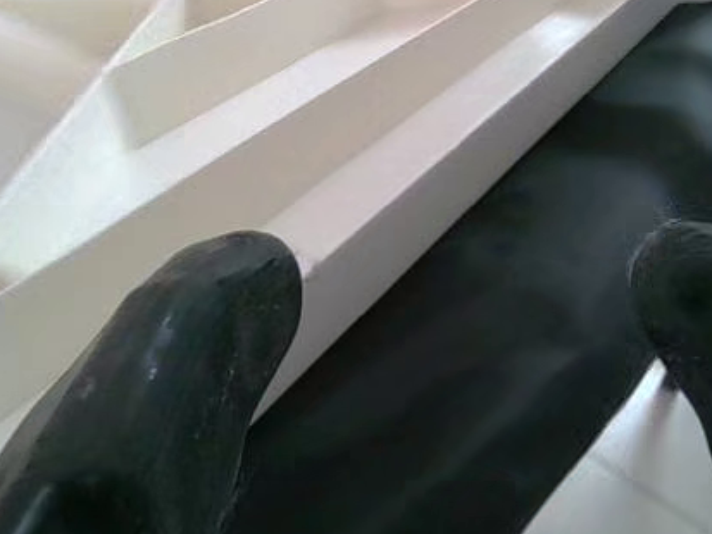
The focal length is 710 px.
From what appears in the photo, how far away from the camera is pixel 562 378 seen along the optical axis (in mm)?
188

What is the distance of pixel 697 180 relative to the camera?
0.250 meters

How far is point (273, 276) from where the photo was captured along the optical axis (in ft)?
0.300

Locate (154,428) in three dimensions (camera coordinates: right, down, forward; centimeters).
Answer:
(-1.7, 1.4, 6.3)

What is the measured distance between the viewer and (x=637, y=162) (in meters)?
0.250

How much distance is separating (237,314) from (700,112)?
0.260 metres

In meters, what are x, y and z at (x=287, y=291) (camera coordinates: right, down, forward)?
(-0.009, 0.003, 0.096)

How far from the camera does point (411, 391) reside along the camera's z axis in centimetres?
18.3

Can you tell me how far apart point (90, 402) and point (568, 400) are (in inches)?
5.81

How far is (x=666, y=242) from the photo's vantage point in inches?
3.70

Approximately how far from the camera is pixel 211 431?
2.82 inches

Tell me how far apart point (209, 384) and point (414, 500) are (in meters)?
0.106

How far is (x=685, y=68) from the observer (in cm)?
30.2

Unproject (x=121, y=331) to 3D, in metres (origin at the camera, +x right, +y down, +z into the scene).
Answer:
(-0.022, 0.006, 0.070)

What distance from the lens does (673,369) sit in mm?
93
